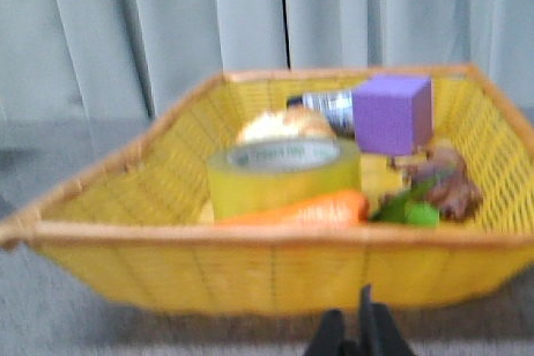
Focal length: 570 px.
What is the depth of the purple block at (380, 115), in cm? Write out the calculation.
Physical size ≈ 7.7 cm
Edge pixels: (353, 115), (431, 115)
Size in pixels = 431 − 353 = 78 px
Depth = focal length × physical size / size in pixels = 570 × 7.7 / 78 = 56.3 cm
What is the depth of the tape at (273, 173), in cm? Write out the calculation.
Physical size ≈ 10.4 cm
Edge pixels: (209, 186), (358, 156)
Size in pixels = √((358 − 209)² + (186 − 156)²) = 152 px
Depth = focal length × physical size / size in pixels = 570 × 10.4 / 152 = 39.0 cm
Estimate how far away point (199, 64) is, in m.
0.757
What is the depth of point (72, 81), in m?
0.763
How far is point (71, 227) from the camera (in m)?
0.275
